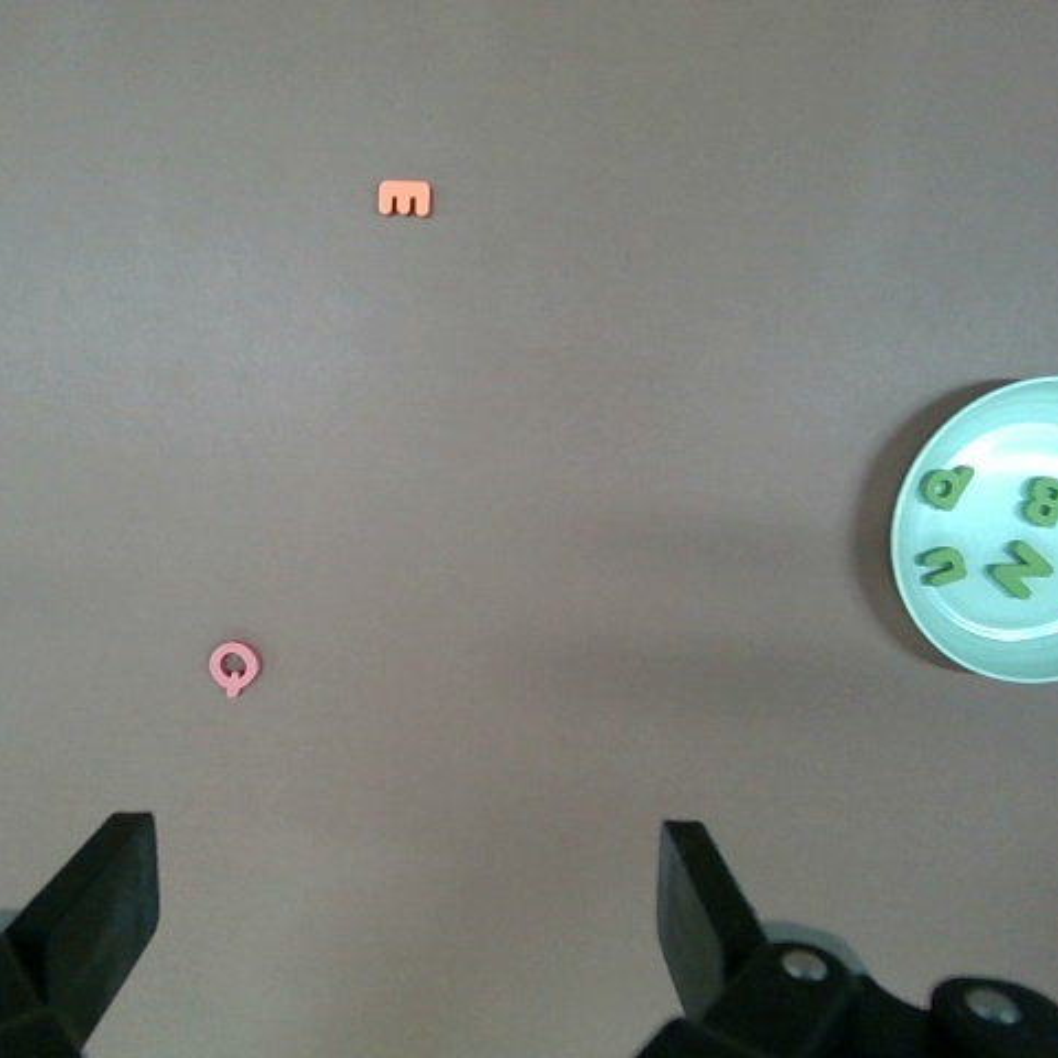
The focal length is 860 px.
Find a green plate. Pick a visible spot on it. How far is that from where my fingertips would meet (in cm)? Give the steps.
Where the fingertips would meet: pixel (409, 861), depth ≈ 16.4 cm
Green plate: pixel (1026, 519), depth ≈ 56.1 cm
Ahead = object depth - fingertip depth = 56.1 - 16.4 = 39.7 cm
Right of the fingertips ≈ 38.3 cm
Down from the fingertips ≈ -7.5 cm
Distance = sqrt(ahead^2 + right^2 + down^2) = sqrt(39.7^2 + 38.3^2 + (-7.5)^2) = 55.7 cm
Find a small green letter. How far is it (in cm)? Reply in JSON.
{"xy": [944, 486], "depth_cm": 55.6}
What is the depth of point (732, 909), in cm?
11.8
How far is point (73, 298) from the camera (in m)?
0.552
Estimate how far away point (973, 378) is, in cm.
55.6
